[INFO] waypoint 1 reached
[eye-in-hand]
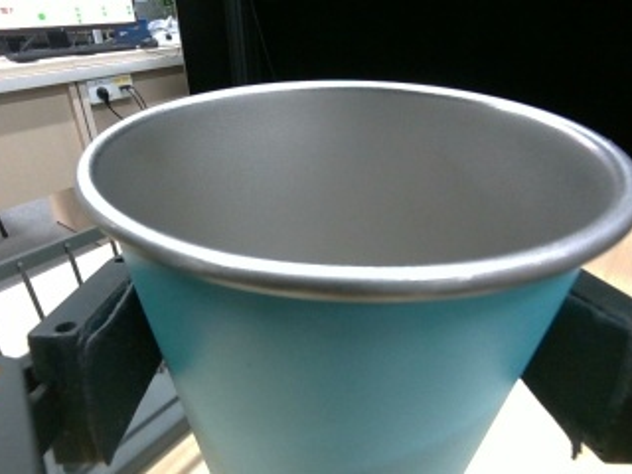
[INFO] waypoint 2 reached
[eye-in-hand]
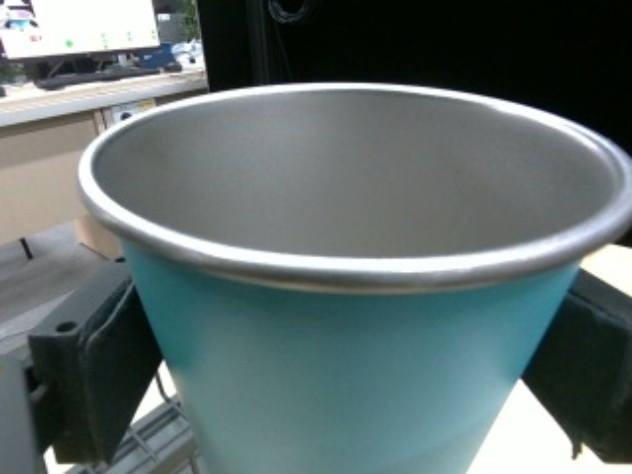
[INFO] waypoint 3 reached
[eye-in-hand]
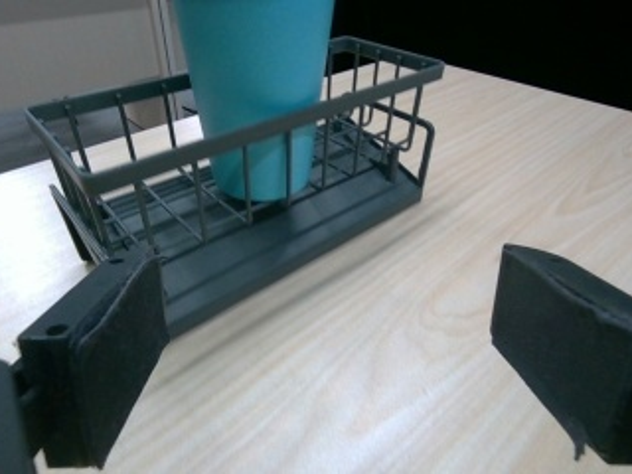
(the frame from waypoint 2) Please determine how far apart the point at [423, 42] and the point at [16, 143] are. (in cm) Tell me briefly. Somewhere around 122.2 centimetres.
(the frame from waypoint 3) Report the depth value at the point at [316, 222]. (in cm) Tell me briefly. 28.6 centimetres.
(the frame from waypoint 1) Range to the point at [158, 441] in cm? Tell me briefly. Maybe 23.4 centimetres.
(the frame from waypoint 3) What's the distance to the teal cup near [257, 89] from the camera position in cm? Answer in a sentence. The teal cup near [257, 89] sits about 19.9 centimetres away.
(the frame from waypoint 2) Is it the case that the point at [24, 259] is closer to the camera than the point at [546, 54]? No
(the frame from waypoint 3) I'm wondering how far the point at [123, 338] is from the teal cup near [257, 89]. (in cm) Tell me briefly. About 15.1 centimetres apart.
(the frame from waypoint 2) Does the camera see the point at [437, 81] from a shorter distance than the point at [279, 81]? Yes
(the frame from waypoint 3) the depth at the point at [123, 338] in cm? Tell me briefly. Estimated at 7.7 centimetres.
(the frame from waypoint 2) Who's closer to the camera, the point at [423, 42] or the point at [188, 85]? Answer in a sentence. The closer one is the point at [423, 42].
